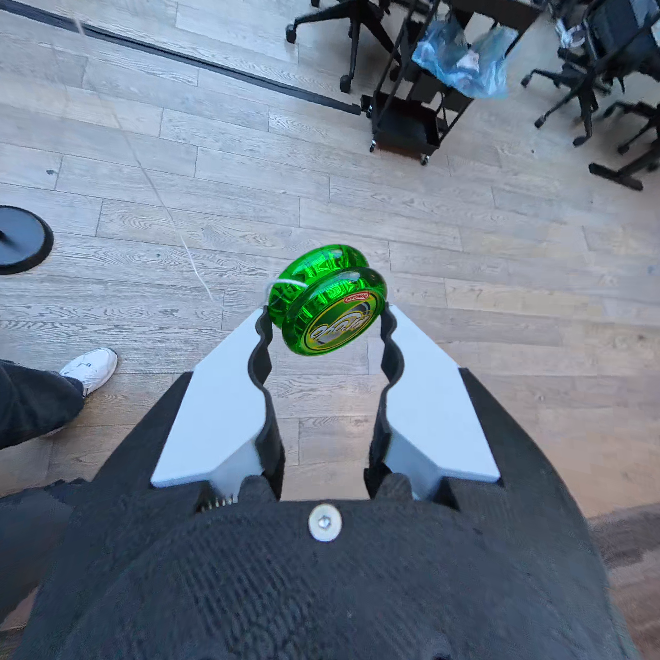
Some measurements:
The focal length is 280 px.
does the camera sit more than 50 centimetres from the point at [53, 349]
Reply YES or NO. YES.
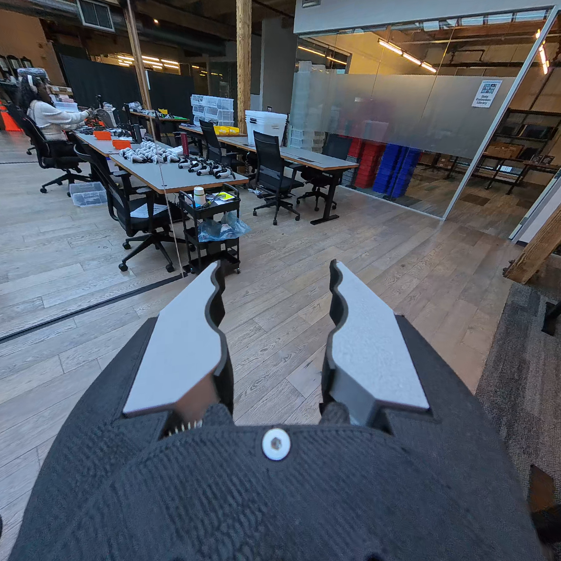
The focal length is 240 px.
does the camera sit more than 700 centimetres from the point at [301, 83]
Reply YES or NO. NO.
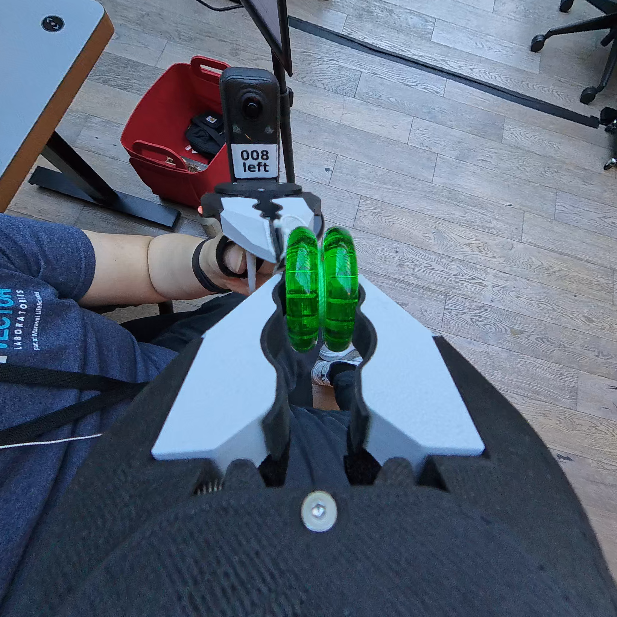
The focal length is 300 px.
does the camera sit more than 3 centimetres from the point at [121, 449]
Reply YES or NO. YES.
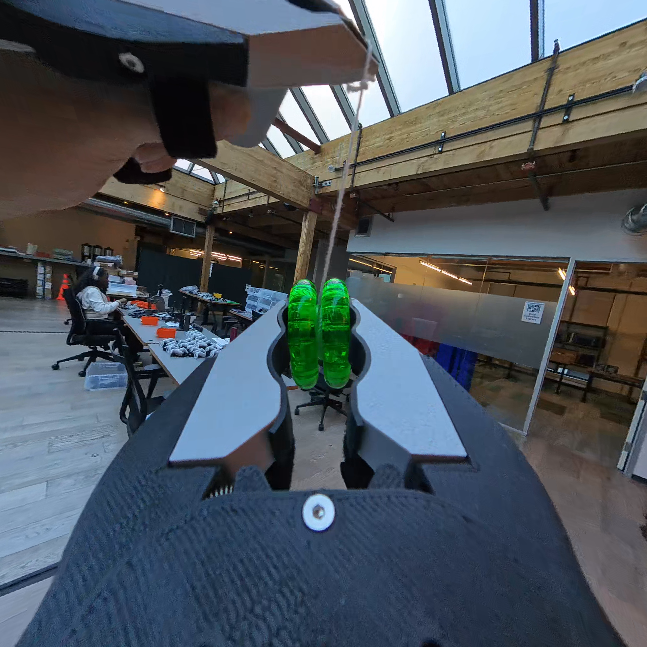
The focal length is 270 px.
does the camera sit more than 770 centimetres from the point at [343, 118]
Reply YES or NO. NO.
